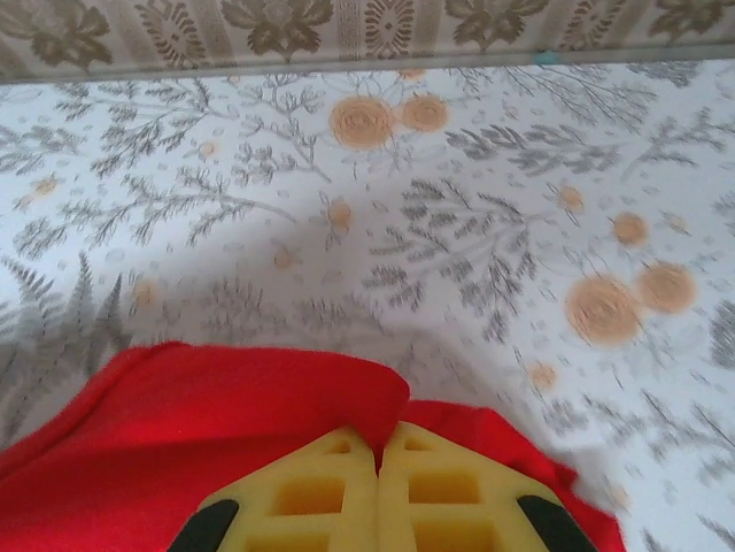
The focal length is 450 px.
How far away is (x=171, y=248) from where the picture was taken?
0.25 meters

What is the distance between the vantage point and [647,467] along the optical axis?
0.22 metres

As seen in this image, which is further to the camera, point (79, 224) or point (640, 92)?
point (640, 92)

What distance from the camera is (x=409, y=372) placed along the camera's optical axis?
235 mm

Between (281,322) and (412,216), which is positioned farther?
(412,216)

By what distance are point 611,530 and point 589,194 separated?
0.18 meters

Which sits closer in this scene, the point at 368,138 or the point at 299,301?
the point at 299,301

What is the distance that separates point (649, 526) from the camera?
21.3 centimetres

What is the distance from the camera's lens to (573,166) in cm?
27.6

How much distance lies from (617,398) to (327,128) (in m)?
0.23

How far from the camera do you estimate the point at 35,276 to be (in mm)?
247

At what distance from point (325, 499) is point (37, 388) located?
22.8cm

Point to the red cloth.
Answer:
(231, 415)

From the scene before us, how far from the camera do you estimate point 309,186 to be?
26.8 cm

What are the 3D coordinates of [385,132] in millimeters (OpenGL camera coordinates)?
(9, 89, -281)

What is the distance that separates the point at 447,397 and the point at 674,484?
0.390 ft

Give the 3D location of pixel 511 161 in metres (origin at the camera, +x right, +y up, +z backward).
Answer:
(0.087, 0.070, -0.276)

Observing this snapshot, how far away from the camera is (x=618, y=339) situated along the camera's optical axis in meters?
0.24
